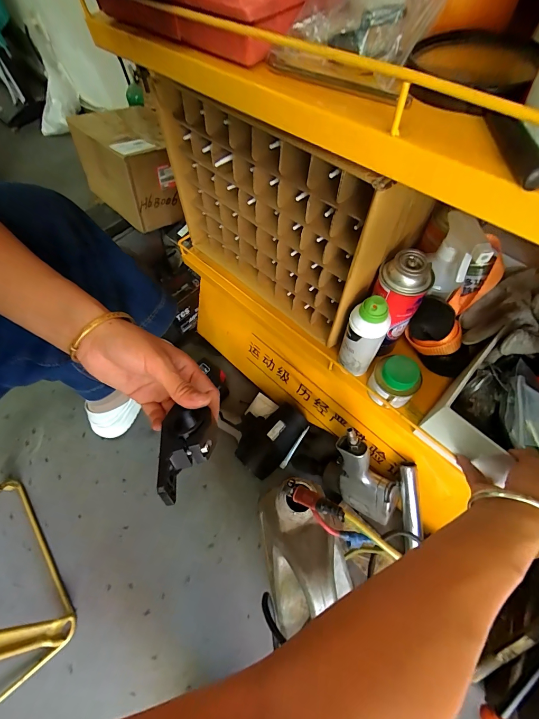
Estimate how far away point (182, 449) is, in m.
0.225
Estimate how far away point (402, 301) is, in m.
0.414
